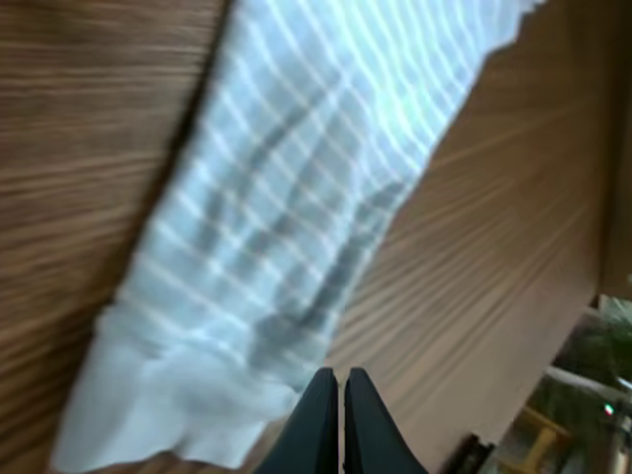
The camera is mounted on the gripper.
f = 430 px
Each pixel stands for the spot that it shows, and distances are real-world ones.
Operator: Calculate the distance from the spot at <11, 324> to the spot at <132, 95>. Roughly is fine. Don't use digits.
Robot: Six centimetres.
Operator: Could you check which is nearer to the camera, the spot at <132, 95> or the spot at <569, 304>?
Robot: The spot at <132, 95>.
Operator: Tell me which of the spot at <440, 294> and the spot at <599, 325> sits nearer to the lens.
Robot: The spot at <440, 294>.
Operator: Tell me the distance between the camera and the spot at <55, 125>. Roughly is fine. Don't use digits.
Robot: Ten centimetres.
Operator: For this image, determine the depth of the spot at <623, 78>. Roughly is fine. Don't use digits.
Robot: Forty-four centimetres.
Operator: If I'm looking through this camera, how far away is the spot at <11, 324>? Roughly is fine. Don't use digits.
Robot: Ten centimetres.
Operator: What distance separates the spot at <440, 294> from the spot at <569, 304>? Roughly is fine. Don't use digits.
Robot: Thirty-two centimetres.
